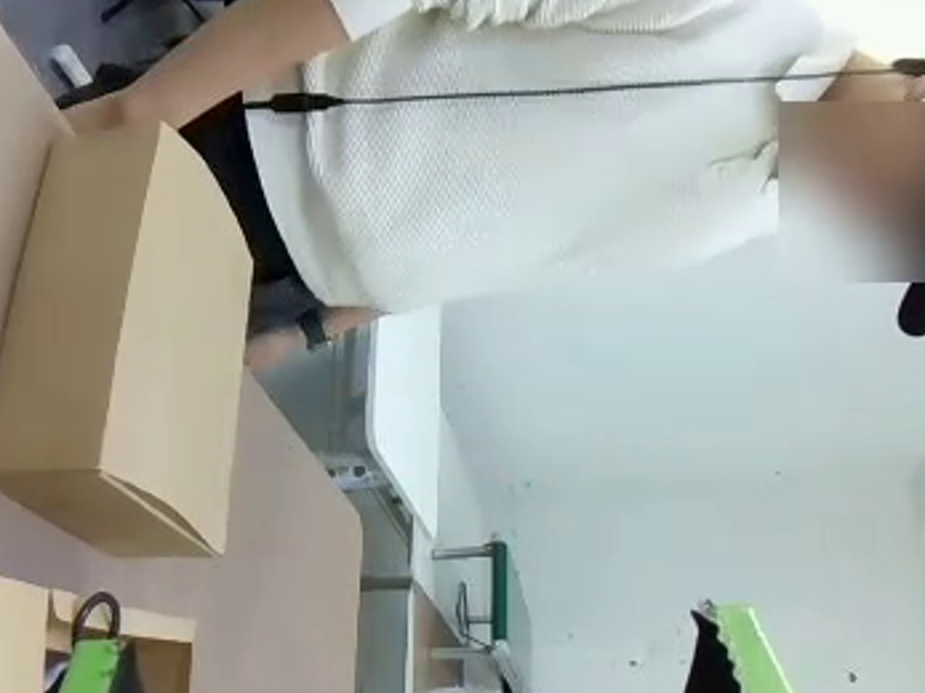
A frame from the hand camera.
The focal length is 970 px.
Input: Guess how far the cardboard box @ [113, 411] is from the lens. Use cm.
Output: 52.4 cm
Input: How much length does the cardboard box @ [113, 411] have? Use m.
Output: 0.276 m
